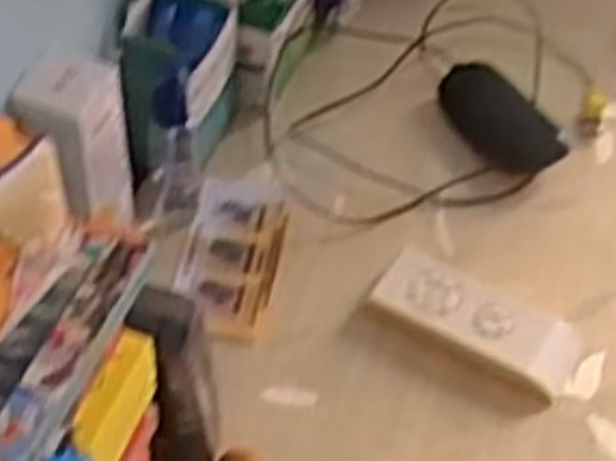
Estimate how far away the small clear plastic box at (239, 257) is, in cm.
78.4
